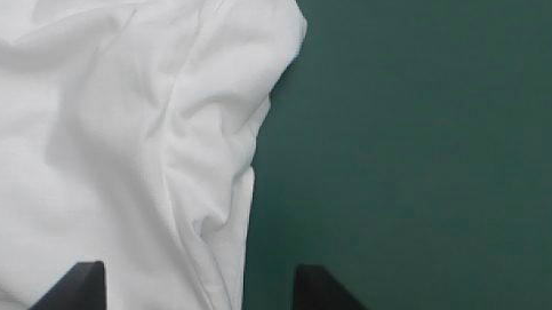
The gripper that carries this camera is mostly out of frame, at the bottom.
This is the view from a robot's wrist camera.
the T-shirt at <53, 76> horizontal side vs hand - left
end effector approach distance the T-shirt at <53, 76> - 0.215 meters
